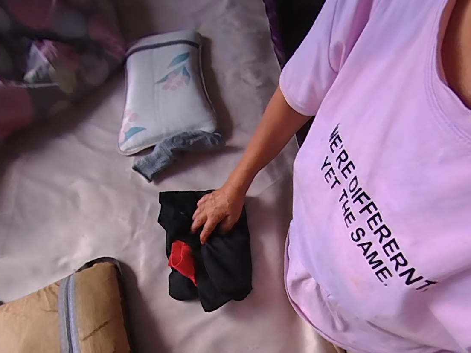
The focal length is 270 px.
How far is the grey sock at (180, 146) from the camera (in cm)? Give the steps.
Edge pixels: (136, 171), (217, 132)
True size ≈ 21.8 cm
Size in the image = sqrt((217 - 136)^2 + (171 - 132)^2) = 90 px
Distance from the camera = focal length * true size / size in the image = 270 * 21.8 / 90 = 65.4 cm
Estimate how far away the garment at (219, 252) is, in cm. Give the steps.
Edge pixels: (207, 190), (207, 312)
True size ≈ 24.2 cm
Size in the image = 312 - 190 = 122 px
Distance from the camera = focal length * true size / size in the image = 270 * 24.2 / 122 = 53.6 cm
